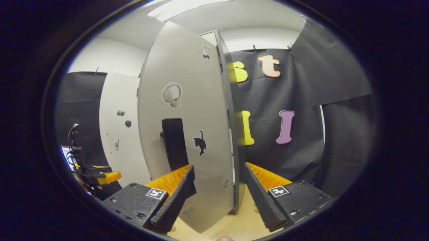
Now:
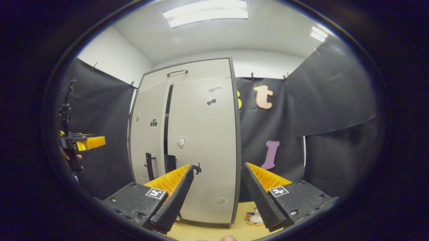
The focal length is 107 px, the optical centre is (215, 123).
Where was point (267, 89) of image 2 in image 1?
[272, 58]
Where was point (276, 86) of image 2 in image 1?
[281, 55]
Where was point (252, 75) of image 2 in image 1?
[254, 47]
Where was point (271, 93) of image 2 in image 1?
[277, 61]
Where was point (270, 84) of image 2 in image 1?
[275, 54]
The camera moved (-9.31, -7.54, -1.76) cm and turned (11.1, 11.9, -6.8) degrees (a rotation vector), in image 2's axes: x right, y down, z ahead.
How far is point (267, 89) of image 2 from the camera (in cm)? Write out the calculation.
Same point in image 1: (272, 58)
Lens distortion: too large to triangulate
Estimated depth: about 90.2 cm
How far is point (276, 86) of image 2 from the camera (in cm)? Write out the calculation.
Same point in image 1: (281, 55)
Lens distortion: too large to triangulate
Estimated depth: about 90.2 cm
